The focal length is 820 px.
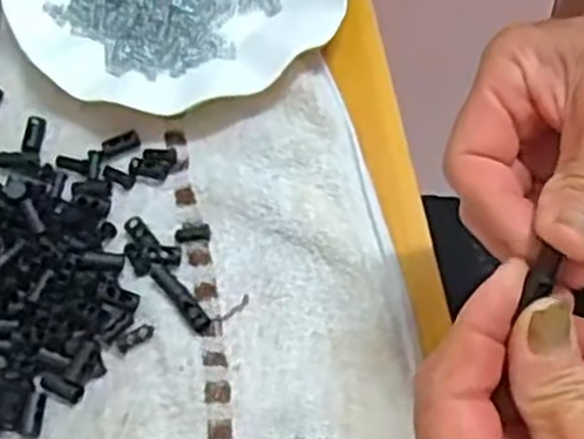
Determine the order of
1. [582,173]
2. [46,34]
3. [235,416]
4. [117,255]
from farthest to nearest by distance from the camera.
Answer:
[46,34], [117,255], [235,416], [582,173]

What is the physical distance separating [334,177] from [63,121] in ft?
0.475

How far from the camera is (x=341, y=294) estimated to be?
0.387 meters

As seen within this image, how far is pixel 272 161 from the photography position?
0.419 m

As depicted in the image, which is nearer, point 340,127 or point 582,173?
point 582,173

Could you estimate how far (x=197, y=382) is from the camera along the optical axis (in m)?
0.375

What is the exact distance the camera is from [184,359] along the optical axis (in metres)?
0.381

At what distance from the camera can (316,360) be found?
37.6 cm

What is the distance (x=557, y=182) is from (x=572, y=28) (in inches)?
2.12

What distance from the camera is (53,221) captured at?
1.344 feet

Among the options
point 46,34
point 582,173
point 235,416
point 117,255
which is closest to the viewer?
point 582,173

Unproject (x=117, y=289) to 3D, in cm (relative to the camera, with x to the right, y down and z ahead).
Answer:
(-7.9, 3.2, 39.4)

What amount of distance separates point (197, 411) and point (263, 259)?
76 mm

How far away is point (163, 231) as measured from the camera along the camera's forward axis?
413mm

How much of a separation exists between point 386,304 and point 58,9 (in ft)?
0.792

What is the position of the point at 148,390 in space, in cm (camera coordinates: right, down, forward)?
(-6.3, 7.6, 38.0)

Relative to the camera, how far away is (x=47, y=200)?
16.41 inches

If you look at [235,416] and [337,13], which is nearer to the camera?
[235,416]

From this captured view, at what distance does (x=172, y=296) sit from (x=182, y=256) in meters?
0.021

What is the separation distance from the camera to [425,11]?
1.232m

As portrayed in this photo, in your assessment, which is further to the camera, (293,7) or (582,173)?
(293,7)

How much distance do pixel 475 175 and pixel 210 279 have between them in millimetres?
170

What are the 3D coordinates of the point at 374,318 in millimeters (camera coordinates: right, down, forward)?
(38, 45, 377)
